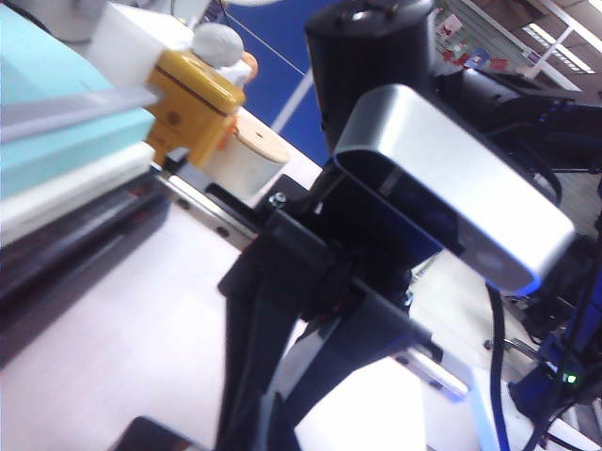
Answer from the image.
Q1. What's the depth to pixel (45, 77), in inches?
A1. ~11.4in

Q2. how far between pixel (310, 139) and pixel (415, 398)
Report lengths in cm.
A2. ~211.3cm

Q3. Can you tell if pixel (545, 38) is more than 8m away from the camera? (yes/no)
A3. no

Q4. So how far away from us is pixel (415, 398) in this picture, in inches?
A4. ~17.9in

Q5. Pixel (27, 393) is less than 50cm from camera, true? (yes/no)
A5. yes

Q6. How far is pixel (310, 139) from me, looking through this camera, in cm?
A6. ~245.1cm

